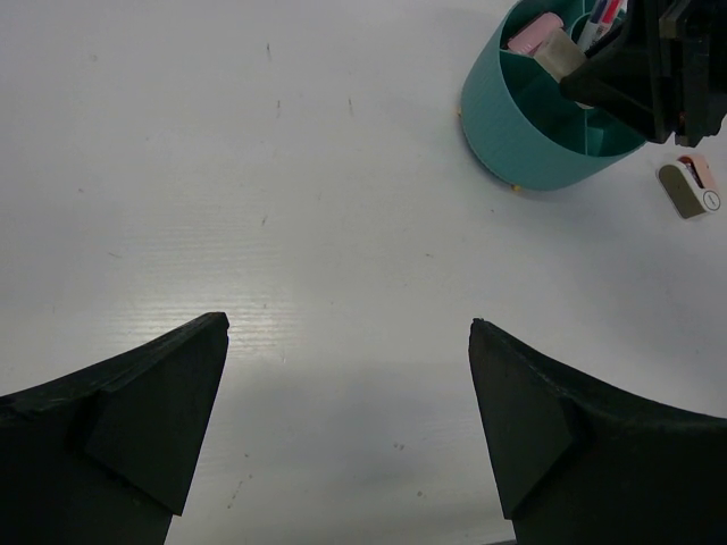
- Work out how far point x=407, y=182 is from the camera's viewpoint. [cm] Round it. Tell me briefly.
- The camera is 40 centimetres from point x=407, y=182.
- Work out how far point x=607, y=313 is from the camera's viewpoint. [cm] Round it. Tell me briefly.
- The camera is 41 centimetres from point x=607, y=313.
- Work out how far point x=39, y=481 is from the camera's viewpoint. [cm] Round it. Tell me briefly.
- The camera is 7 centimetres from point x=39, y=481.
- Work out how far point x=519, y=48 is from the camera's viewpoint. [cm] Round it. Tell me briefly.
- The camera is 37 centimetres from point x=519, y=48.
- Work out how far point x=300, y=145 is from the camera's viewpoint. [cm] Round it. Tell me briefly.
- The camera is 38 centimetres from point x=300, y=145.
